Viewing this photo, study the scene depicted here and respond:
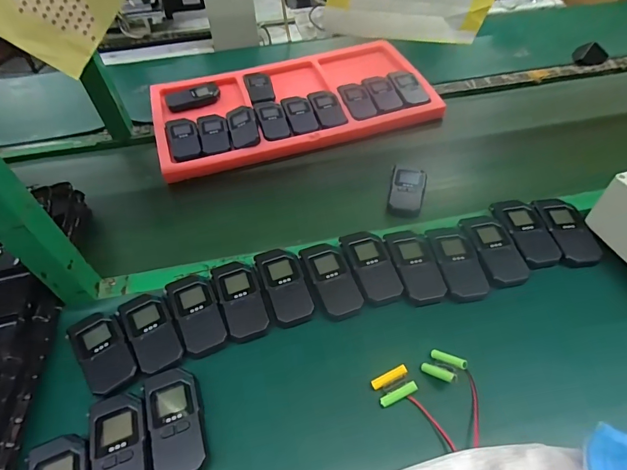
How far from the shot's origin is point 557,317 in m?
0.48

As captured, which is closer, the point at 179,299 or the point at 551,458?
the point at 551,458

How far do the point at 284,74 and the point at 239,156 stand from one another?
10.41 inches

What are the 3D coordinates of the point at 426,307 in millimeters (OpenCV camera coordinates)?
(150, 95, 505)

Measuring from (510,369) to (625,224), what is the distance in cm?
24.9

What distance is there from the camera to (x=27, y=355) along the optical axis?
1.496 ft

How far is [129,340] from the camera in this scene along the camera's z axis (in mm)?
478

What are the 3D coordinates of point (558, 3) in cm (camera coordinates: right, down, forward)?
(68.7, -65.0, 107.2)

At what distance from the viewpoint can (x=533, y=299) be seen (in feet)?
1.62

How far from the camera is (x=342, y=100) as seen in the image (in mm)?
794

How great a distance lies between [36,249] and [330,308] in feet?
1.16

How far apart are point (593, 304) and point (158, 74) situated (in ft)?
3.65

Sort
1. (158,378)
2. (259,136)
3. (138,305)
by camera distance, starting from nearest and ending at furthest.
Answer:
(158,378) → (138,305) → (259,136)

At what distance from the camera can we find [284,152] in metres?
0.74

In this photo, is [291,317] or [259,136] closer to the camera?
[291,317]

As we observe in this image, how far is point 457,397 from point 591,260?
279 millimetres

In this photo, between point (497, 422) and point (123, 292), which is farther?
point (123, 292)

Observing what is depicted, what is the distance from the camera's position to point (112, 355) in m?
0.47

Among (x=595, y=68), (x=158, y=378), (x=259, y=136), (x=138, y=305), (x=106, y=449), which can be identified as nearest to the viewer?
(x=106, y=449)

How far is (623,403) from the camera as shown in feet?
1.36

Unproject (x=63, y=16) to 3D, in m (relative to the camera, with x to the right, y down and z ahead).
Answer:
(-0.209, -0.182, 0.319)

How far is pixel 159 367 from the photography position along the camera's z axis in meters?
0.46

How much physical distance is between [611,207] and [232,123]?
0.64 meters
